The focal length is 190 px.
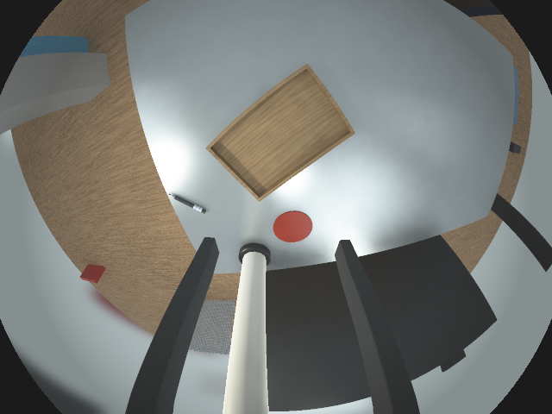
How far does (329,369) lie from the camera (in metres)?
0.49

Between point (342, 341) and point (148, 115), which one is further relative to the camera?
point (342, 341)

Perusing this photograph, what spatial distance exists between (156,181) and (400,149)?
1.52 m

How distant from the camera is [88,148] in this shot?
1.01 metres

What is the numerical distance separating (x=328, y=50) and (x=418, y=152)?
1.030ft

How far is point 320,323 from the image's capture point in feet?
2.21

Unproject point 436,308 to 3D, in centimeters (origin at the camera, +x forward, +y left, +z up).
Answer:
(54.4, -76.0, -47.9)

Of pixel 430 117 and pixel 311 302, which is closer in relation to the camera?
pixel 430 117

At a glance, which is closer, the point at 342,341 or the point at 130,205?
the point at 342,341

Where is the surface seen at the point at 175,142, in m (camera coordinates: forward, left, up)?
(0.332, 0.210, 0.134)

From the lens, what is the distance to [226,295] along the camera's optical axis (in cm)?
209.4

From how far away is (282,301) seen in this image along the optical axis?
798mm

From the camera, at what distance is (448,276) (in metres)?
0.65

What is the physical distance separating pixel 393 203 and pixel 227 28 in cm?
55.3

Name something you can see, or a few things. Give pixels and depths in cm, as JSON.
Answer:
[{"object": "coaster", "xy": [292, 226], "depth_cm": 45.1}, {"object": "tray", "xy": [281, 134], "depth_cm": 33.2}, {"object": "pen", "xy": [188, 203], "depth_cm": 40.4}]

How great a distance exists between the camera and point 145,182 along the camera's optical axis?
1239mm

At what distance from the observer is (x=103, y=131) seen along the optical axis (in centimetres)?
95.8

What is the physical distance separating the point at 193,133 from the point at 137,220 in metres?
1.65
